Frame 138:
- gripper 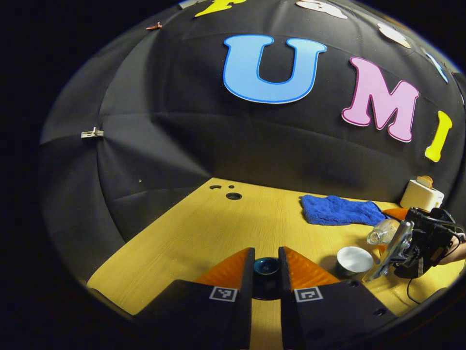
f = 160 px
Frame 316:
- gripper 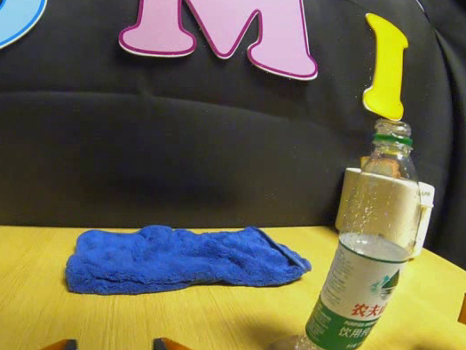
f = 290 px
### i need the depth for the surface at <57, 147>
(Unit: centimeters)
approx. 37.4 cm

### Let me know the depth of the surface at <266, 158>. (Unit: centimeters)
approx. 52.6 cm

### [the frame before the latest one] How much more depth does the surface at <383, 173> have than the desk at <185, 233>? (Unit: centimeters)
approx. 7.5 cm

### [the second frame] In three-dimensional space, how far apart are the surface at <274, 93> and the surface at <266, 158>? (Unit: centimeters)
approx. 13.3 cm

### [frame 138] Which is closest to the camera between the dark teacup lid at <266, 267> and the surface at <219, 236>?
the dark teacup lid at <266, 267>

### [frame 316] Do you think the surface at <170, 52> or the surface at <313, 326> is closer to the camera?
the surface at <313, 326>

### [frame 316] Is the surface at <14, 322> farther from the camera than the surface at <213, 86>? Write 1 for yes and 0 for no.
0

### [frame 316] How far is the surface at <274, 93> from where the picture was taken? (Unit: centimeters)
approx. 48.9 cm

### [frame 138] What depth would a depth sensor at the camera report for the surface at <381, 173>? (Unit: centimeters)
approx. 39.7 cm

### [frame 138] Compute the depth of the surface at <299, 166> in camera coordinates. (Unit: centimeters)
approx. 50.7 cm

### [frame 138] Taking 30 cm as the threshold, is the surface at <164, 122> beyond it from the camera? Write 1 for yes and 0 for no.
1

